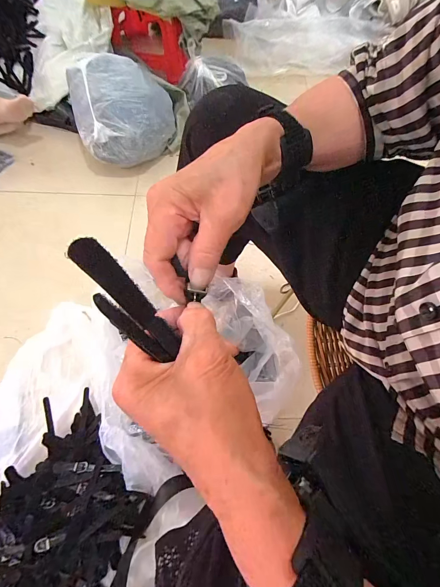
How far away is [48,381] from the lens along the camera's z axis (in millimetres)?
622

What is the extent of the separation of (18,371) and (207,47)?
1180 millimetres

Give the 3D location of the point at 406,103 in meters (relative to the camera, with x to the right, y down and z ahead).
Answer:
(0.159, -0.163, 0.228)

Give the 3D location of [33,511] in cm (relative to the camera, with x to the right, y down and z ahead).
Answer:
(-30.7, 35.5, 49.7)

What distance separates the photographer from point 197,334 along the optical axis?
164 mm

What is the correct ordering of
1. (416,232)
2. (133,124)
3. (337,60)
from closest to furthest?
(416,232) → (133,124) → (337,60)

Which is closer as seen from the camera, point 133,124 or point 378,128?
point 378,128

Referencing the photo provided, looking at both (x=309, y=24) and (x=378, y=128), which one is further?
(x=309, y=24)

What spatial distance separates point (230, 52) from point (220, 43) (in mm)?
50

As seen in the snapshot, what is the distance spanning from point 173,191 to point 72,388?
57.8 cm

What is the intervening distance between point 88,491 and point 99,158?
0.812m

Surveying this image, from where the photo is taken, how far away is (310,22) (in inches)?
38.23

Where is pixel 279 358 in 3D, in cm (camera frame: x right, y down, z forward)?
(11.0, 11.6, 53.1)

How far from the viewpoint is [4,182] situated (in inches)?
33.37

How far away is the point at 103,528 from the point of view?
0.511 metres

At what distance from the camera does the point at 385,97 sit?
23.9 centimetres

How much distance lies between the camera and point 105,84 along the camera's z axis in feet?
2.470

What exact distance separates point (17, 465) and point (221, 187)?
64.8 centimetres

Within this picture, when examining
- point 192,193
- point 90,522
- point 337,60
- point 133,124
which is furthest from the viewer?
point 337,60

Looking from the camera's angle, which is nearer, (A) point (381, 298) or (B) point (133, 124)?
(A) point (381, 298)

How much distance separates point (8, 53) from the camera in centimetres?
92.1

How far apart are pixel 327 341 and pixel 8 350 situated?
2.250 ft

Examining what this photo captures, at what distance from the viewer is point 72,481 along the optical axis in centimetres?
52.5
